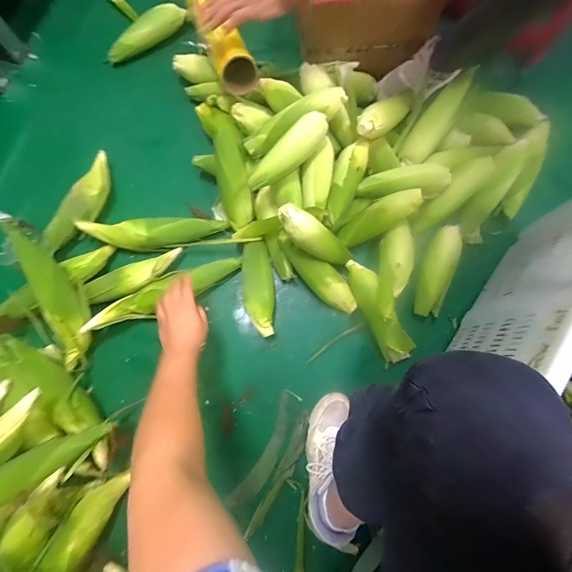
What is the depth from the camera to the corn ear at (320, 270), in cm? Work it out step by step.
Edges: (278, 235), (354, 311)
True size across the line of sight ≈ 24.0 cm
Size in pixels = √((354 − 278)² + (311 − 235)²) = 107 px
Focal length ≈ 300 px
Depth = focal length × true size ÷ size in pixels = 300 × 24.0 ÷ 107 = 67.3 cm
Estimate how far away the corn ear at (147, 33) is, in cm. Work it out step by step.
Edges: (107, 59), (187, 10)
True size across the line of sight ≈ 25.6 cm
Size in pixels = √((187 − 107)² + (59 − 10)²) = 94 px
Depth = focal length × true size ÷ size in pixels = 300 × 25.6 ÷ 94 = 81.7 cm
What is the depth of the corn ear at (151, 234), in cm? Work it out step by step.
Edges: (80, 231), (228, 224)
True size across the line of sight ≈ 34.0 cm
Size in pixels = √((228 − 80)² + (231 − 224)²) = 148 px
Depth = focal length × true size ÷ size in pixels = 300 × 34.0 ÷ 148 = 68.9 cm
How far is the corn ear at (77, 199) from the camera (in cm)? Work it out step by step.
Edges: (108, 161), (43, 246)
True size across the line of sight ≈ 25.4 cm
Size in pixels = √((108 − 43)² + (246 − 161)²) = 107 px
Depth = focal length × true size ÷ size in pixels = 300 × 25.4 ÷ 107 = 71.2 cm
